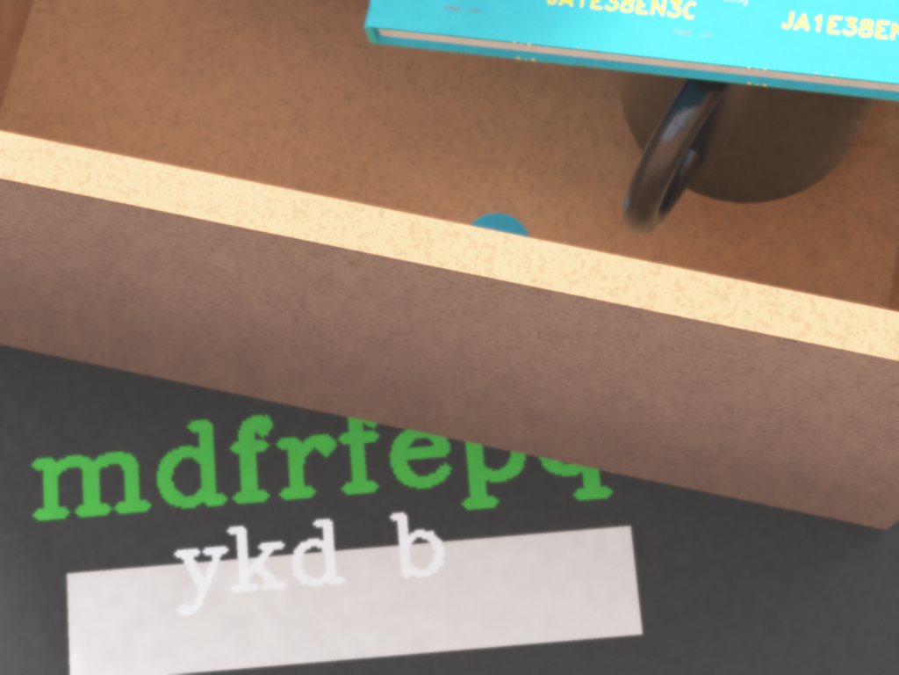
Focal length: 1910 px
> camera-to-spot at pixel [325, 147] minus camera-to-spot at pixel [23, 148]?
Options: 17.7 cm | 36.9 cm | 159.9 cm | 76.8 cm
17.7 cm
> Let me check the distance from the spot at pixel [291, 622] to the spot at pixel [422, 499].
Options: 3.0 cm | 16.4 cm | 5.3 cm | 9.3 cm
5.3 cm
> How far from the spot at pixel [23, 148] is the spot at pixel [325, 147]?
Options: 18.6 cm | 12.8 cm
18.6 cm
